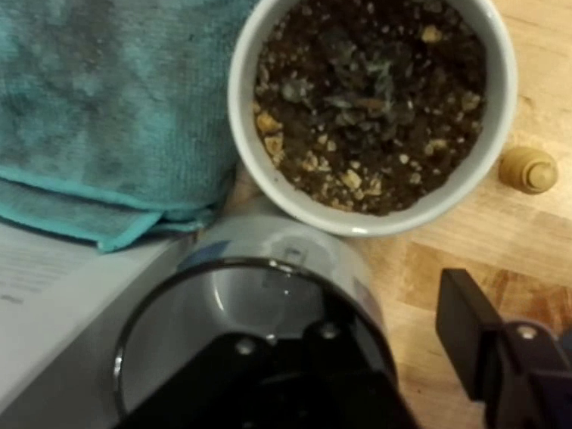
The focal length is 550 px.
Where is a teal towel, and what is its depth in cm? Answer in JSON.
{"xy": [32, 86], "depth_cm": 19.7}
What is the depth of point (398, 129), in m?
0.176
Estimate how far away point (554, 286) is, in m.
0.216
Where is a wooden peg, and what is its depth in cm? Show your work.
Position in the image: (527, 169)
Edges: (522, 191), (534, 148)
Span in pixels = sqrt((534 - 522)**2 + (191 - 148)**2) = 45 px
Actual span ~ 1.5 cm
Distance from the camera = focal length * actual span / span in pixels = 550 * 1.5 / 45 = 18.3 cm
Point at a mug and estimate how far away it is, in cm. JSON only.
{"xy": [297, 247], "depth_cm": 15.7}
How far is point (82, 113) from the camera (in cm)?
19.8
